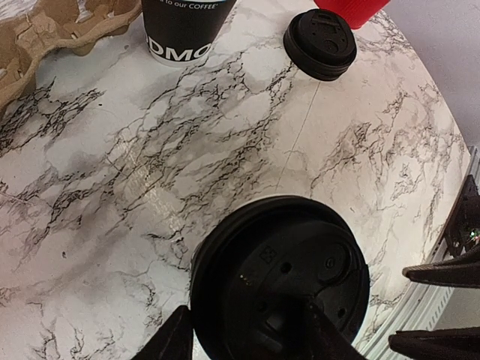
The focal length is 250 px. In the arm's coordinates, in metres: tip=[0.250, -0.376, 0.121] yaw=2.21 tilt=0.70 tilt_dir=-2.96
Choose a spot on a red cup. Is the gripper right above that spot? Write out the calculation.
Red cup: pixel (357, 11)
Where the gripper would land: (246, 316)
Offset right in the image ≈ 0.209 m
Offset up in the image ≈ 0.340 m
Image right, in the arm's axes = (cos(yaw), sin(yaw)) = (cos(2.21), sin(2.21)) = (-0.597, 0.803)
Image up, in the arm's axes = (-sin(yaw), cos(yaw)) = (-0.803, -0.597)
Move = offset right × image right + offset up × image up = 0.209 × (-0.597, 0.803) + 0.340 × (-0.803, -0.597) = (-0.398, -0.035) m
Goal = tip + move = (0.250, -0.376) + (-0.398, -0.035) = (-0.148, -0.411) m
Length of the move = √((-0.398)² + (-0.035)²) = 0.400 m
Lined up (within 0.02 m)? 0.400 ≥ 0.02, so no
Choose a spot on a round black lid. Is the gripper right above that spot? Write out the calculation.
Round black lid: pixel (319, 40)
Where the gripper would land: (246, 316)
Offset right in the image ≈ 0.117 m
Offset up in the image ≈ 0.236 m
Image right, in the arm's axes = (cos(yaw), sin(yaw)) = (cos(2.21), sin(2.21)) = (-0.597, 0.803)
Image up, in the arm's axes = (-sin(yaw), cos(yaw)) = (-0.803, -0.597)
Move = offset right × image right + offset up × image up = 0.117 × (-0.597, 0.803) + 0.236 × (-0.803, -0.597) = (-0.259, -0.047) m
Goal = tip + move = (0.250, -0.376) + (-0.259, -0.047) = (-0.009, -0.423) m
Length of the move = √((-0.259)² + (-0.047)²) = 0.263 m
Lined up (within 0.02 m)? 0.263 ≥ 0.02, so no
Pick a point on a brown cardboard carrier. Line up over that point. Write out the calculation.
Brown cardboard carrier: pixel (54, 25)
Where the gripper would land: (246, 316)
Offset right in the image ≈ -0.149 m
Offset up in the image ≈ 0.202 m
Image right, in the arm's axes = (cos(yaw), sin(yaw)) = (cos(2.21), sin(2.21)) = (-0.597, 0.803)
Image up, in the arm's axes = (-sin(yaw), cos(yaw)) = (-0.803, -0.597)
Move = offset right × image right + offset up × image up = -0.149 × (-0.597, 0.803) + 0.202 × (-0.803, -0.597) = (-0.073, -0.240) m
Goal = tip + move = (0.250, -0.376) + (-0.073, -0.240) = (0.177, -0.616) m
Length of the move = √((-0.073)² + (-0.240)²) = 0.251 m
Lined up already (within 0.02 m)? 0.251 ≥ 0.02, so no
